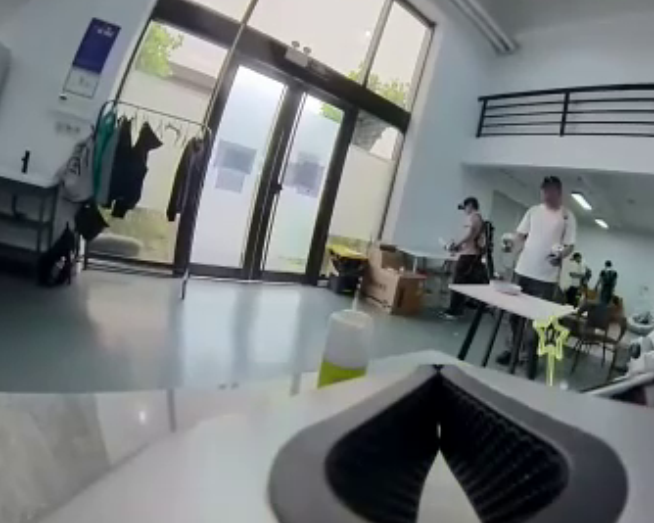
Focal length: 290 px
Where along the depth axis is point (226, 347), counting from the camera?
2.110 m
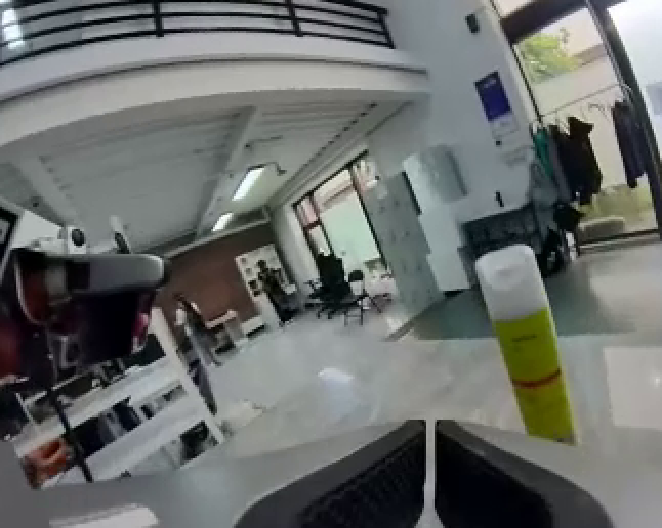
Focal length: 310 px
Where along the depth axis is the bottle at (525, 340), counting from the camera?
0.222 m
